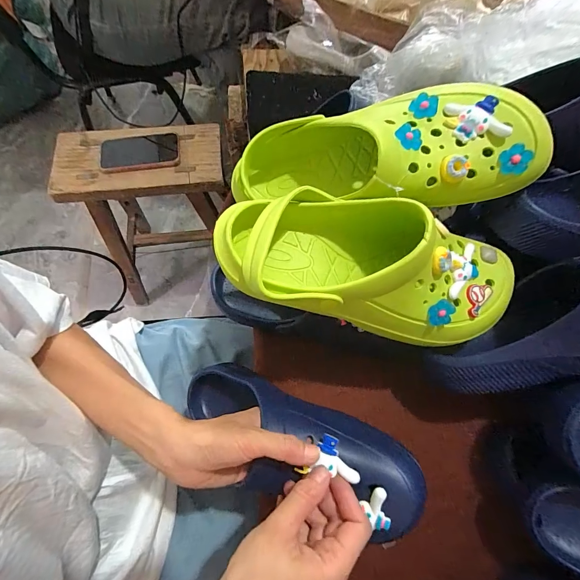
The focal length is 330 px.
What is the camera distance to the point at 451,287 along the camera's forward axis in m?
0.298

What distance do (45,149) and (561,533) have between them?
76.80 inches

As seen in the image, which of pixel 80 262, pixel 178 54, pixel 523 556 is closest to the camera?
pixel 523 556

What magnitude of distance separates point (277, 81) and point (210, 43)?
1.283 feet

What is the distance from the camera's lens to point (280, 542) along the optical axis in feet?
0.739

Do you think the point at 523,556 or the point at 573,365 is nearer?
the point at 573,365

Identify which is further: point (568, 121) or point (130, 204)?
point (130, 204)

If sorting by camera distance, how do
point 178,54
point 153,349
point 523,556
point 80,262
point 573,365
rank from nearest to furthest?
point 573,365 → point 523,556 → point 153,349 → point 178,54 → point 80,262

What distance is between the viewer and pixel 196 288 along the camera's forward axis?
1.166 metres

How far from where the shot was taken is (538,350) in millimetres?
294

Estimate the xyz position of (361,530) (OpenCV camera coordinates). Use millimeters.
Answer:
(53, 179, 240)

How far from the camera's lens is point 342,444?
0.293 meters

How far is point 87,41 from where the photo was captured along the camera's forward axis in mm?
888

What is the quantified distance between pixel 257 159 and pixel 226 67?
2.066 feet

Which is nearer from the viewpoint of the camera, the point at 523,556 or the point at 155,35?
the point at 523,556

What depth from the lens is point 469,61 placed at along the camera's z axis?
432mm

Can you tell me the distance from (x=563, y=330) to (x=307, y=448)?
0.241 meters

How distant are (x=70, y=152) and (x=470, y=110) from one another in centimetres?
77.3

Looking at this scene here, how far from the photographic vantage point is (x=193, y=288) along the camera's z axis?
3.823 feet

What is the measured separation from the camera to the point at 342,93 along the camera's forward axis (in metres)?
0.412

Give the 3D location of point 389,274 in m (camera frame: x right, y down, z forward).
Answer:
(0.078, -0.012, 0.256)

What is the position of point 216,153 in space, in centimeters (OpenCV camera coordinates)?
(-16.1, -29.8, 72.1)

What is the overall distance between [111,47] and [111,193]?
0.472 metres
